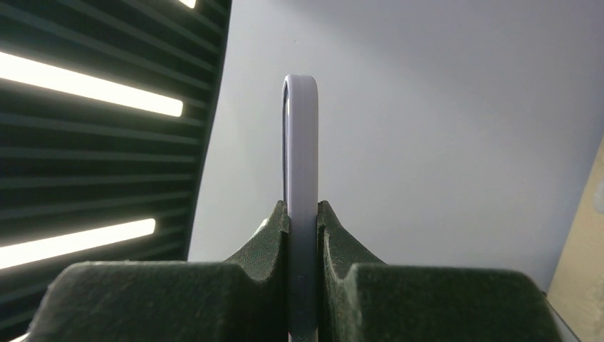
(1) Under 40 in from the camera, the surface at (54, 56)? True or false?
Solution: False
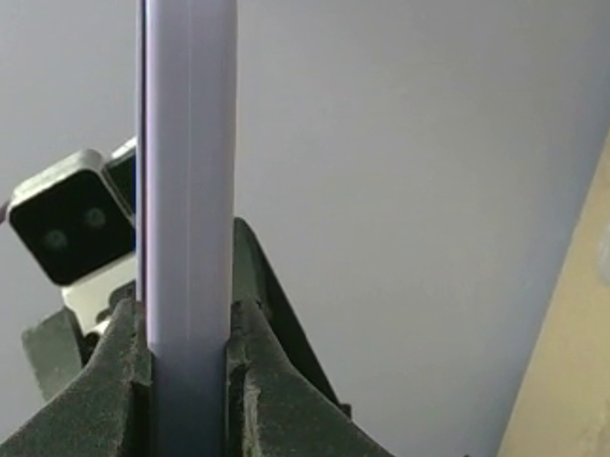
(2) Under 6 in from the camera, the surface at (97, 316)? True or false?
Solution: False
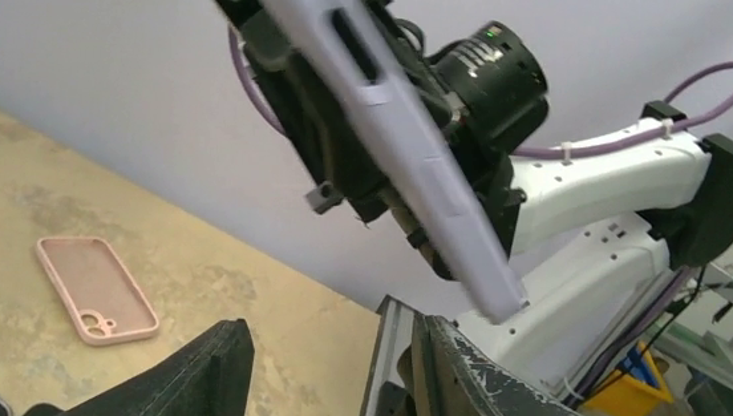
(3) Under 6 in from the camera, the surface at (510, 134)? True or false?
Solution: False
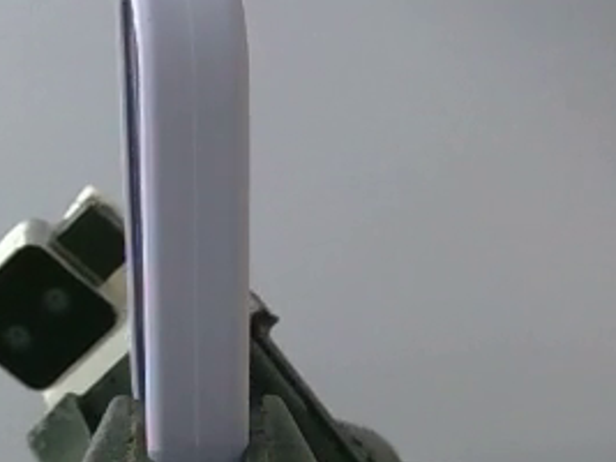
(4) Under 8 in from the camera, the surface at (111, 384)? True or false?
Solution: False
